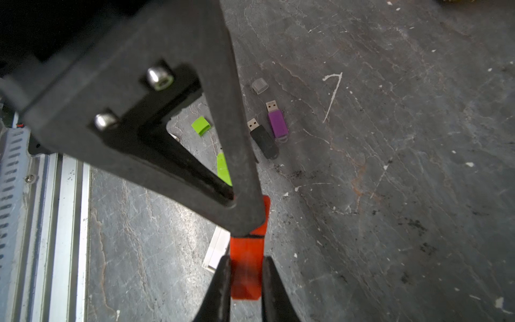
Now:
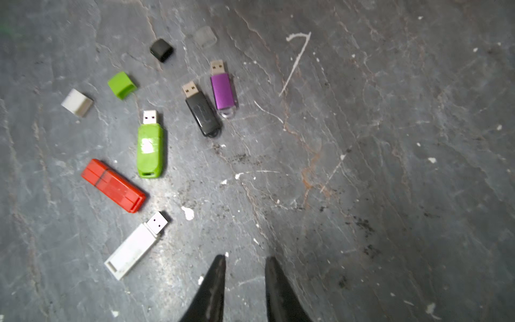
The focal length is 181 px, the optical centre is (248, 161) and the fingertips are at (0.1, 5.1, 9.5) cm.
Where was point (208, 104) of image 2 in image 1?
[268, 134]
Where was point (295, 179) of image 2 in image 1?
[346, 188]
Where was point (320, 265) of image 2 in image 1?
[381, 262]
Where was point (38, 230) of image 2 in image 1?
[144, 240]
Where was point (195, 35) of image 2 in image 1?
[252, 85]
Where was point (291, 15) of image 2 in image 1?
[324, 61]
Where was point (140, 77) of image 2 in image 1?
[212, 119]
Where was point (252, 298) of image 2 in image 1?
[322, 294]
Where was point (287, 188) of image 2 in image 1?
[340, 196]
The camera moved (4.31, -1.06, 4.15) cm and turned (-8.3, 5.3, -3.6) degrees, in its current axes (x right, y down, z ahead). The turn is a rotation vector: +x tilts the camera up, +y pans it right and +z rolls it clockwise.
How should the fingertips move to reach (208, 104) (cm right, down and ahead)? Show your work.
Same point in image 1: (268, 134)
Lens distortion: small
Corrected for the turn = (268, 134) rotated by (8.3, -5.3, 3.6) degrees = (254, 108)
Parallax in x = 254 - 208 = 46 px
Pixels from centre = 254 - 248 = 6 px
Depth = (focal length × move right - pixels from centre × move ahead) / parallax = (181 × 4.31 - 6 × 4.15) / 46 = (780.11 - 24.9) / 46 = 755.21 / 46 = 16.4 cm
Right of the camera ≈ -3.6 cm
Down from the camera ≈ -4.8 cm
Offset = (right, down, depth) - fingertips = (-3.6, -4.8, 16.4) - (0.1, 5.1, 9.5) = (-3.7, -9.9, 6.9) cm
Would closing now pinch that exact spot? no
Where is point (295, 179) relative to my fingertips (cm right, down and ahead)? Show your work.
Same point in image 1: (346, 188)
Lens distortion: small
Corrected for the turn = (346, 188) rotated by (8.3, -5.3, 3.6) degrees = (323, 166)
Parallax in x = 323 - 295 = 28 px
Pixels from centre = 323 - 248 = 75 px
Depth = (focal length × move right - pixels from centre × move ahead) / parallax = (181 × 4.31 - 75 × 4.15) / 28 = (780.11 - 311.25) / 28 = 468.86 / 28 = 16.7 cm
Right of the camera = (x - centre x) × depth / focal length = (295 - 248) × 16.7 / 181 = 4.3 cm
Down from the camera = (y - centre y) × depth / focal length = (179 - 161) × 16.7 / 181 = 1.7 cm
Offset = (right, down, depth) - fingertips = (4.3, 1.7, 16.7) - (0.1, 5.1, 9.5) = (4.2, -3.4, 7.2) cm
Would closing now pinch that exact spot? no
